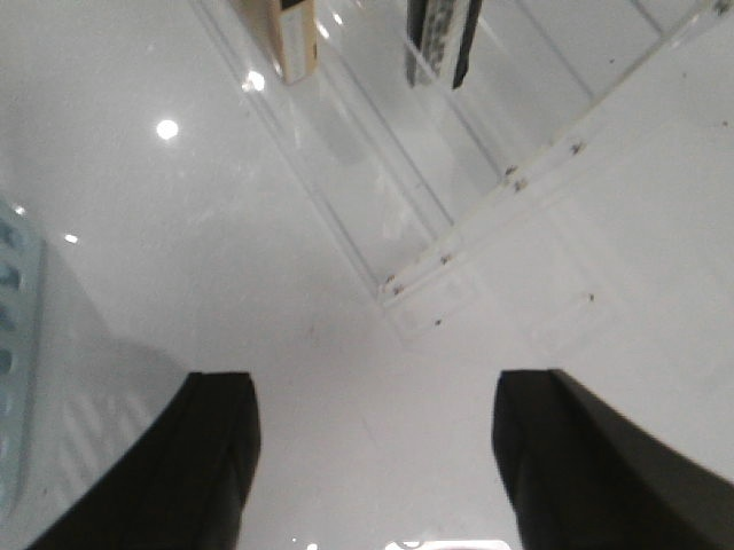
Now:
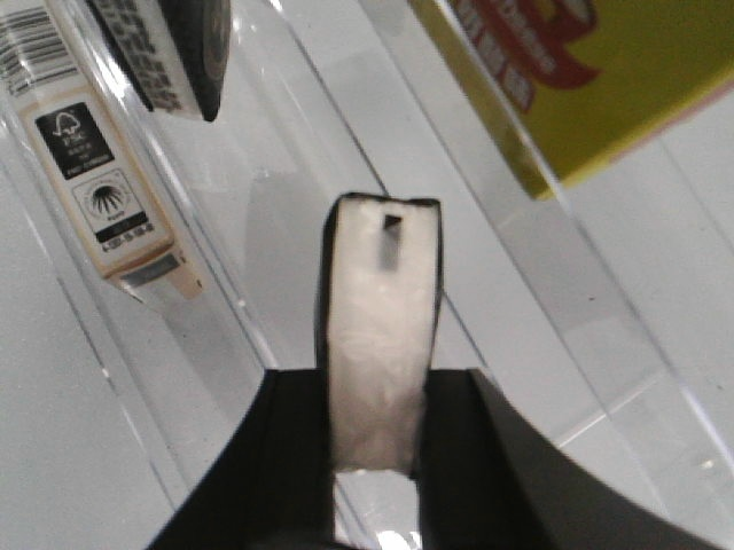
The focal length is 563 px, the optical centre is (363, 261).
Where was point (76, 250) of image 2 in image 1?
[228, 56]
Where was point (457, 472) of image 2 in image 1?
on the gripper
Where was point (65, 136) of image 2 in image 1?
out of view
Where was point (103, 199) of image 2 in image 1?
out of view
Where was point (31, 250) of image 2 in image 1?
[199, 58]
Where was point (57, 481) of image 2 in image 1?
[230, 199]
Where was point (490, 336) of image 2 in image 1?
[532, 101]
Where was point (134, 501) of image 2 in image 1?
[281, 211]
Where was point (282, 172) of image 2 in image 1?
out of view
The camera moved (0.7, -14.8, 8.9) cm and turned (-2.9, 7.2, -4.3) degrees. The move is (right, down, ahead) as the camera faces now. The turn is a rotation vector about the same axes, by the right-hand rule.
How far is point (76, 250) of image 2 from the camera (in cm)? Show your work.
Same point in image 1: (228, 56)
Lens distortion: small
Corrected for the turn = (228, 56) rotated by (2.9, -7.2, 4.3) degrees = (165, 2)
Parallax in y = 2 - 250 = -248 px
Pixels from centre = 2 - 261 = -259 px
Depth = (focal length * move down - pixels from centre * move ahead) / parallax = (563 * (-14.8) - (-259) * 8.9) / (-248) = (-8332.4 - (-2305.1)) / (-248) = -6027.3 / (-248) = 24.3 cm
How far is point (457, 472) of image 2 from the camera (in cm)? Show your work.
Same point in image 1: it moves with the camera, so can't triangulate
Estimated depth: about 8.4 cm
